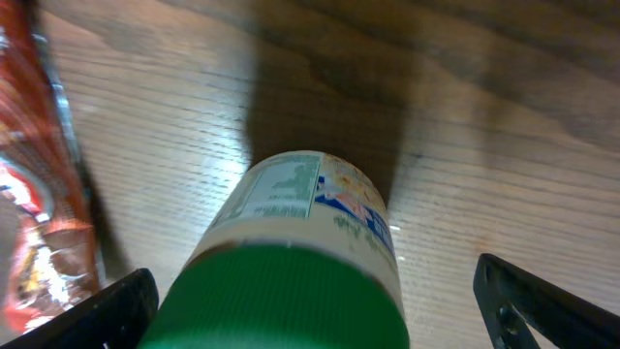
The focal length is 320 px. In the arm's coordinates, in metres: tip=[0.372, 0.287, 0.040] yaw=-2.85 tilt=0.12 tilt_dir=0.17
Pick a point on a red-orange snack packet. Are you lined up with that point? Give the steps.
Red-orange snack packet: pixel (54, 275)
Spot straight below the gripper: (320, 208)
Error right in the image ≈ -0.120 m
Error up in the image ≈ -0.032 m
Image right, in the arm's axes = (cos(yaw), sin(yaw)) = (cos(-2.85), sin(-2.85)) = (-0.958, -0.287)
Image up, in the arm's axes = (-sin(yaw), cos(yaw)) = (0.287, -0.958)
Move = error right * image right + error up * image up = -0.120 * (-0.958, -0.287) + (-0.032) * (0.287, -0.958) = (0.106, 0.065) m
Target = tip + move = (0.372, 0.287) + (0.106, 0.065) = (0.478, 0.352) m
Length of the move = sqrt(0.106^2 + 0.065^2) = 0.124 m
Lined up (within 0.02 m)? 0.124 >= 0.02, so no
